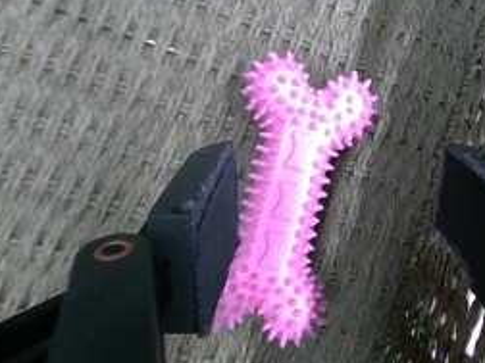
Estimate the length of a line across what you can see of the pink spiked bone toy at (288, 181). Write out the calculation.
Physical span ≈ 9.4 cm
Opposite edges: (258, 313), (311, 87)
Apparent span = √((311 − 258)² + (313 − 87)²) = 232 px
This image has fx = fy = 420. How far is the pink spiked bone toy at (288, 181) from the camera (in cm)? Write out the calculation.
Depth = focal length × physical span ÷ apparent span = 420 × 9.4 ÷ 232 = 17.0 cm
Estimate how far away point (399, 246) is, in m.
0.200
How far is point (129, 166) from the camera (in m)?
0.188
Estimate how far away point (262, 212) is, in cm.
16.8
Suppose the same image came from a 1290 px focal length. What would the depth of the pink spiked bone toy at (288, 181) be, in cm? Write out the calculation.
Depth = focal length × physical span ÷ apparent span = 1290 × 9.4 ÷ 232 = 52.3 cm
